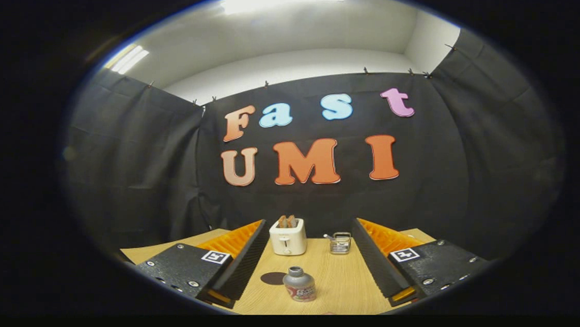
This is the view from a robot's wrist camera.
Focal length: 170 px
Question: Is the wooden table near [342, 281] at less than 7.4 inches from the camera?
Answer: No

Question: Is the spot at [325, 91] at less than 60 inches from the camera?
Answer: Yes

Question: Is the spot at [215, 140] at less than 62 inches from the camera?
Answer: Yes

Question: Is the spot at [229, 150] at less than 18 inches from the camera?
Answer: No

Question: Is the spot at [176, 180] at less than 93 inches from the camera?
Answer: Yes

Question: Is the spot at [429, 167] at less than 16 inches from the camera?
Answer: No

